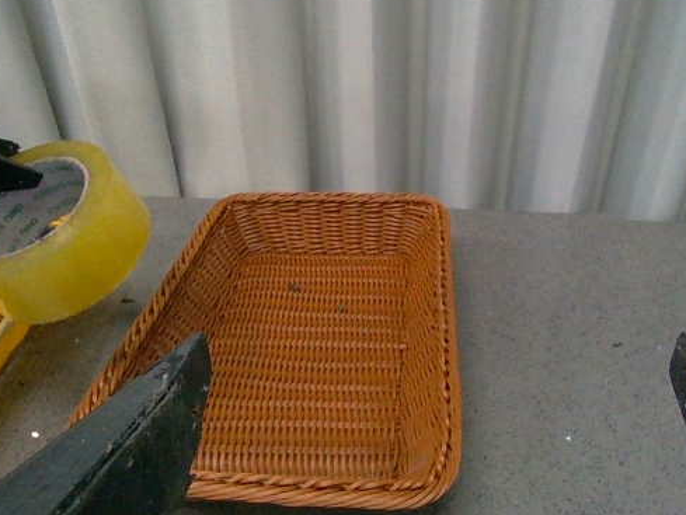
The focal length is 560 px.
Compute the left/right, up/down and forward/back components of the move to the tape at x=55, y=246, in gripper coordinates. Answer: left 0.195 m, down 0.100 m, forward 0.188 m
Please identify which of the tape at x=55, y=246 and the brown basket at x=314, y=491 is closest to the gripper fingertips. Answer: brown basket
